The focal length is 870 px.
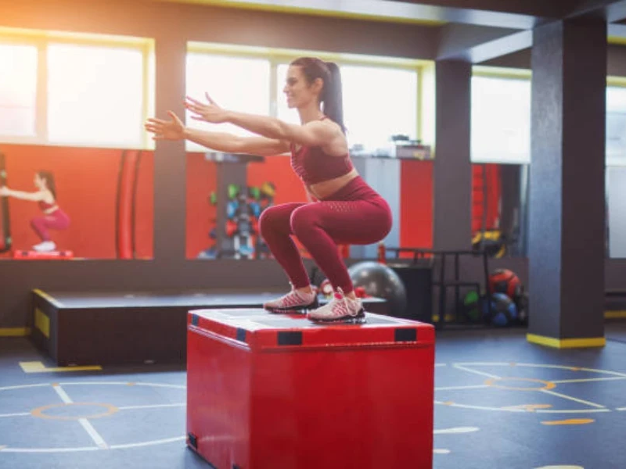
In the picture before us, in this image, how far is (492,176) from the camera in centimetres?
974

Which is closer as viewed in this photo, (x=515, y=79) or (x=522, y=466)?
(x=522, y=466)

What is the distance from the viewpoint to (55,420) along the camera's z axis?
172 inches

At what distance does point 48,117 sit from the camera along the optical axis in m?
8.31

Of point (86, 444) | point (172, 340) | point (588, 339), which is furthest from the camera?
point (588, 339)

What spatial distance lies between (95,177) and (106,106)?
75cm

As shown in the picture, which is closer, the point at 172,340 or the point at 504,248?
the point at 172,340

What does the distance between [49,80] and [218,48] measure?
1.71 m

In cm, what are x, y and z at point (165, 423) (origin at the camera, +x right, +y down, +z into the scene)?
(-75, 96, 440)

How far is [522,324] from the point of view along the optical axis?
362 inches

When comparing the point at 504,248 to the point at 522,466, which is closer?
the point at 522,466

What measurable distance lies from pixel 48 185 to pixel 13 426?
4246mm

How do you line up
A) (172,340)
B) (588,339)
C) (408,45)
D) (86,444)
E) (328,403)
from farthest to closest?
(408,45) > (588,339) > (172,340) > (86,444) > (328,403)

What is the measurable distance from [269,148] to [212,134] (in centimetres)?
26

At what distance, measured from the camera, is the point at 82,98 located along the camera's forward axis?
8.41 metres

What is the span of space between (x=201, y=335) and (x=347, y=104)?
19.4ft

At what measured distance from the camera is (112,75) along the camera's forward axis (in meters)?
8.54

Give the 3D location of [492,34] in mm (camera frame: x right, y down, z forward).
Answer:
(1727, -1930, 8332)

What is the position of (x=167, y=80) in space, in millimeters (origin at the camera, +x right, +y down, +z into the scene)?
(-1415, -1499, 8425)

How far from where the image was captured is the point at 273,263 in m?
8.87

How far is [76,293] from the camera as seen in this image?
7.62 metres

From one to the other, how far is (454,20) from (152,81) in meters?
2.97

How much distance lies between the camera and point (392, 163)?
9.39 metres
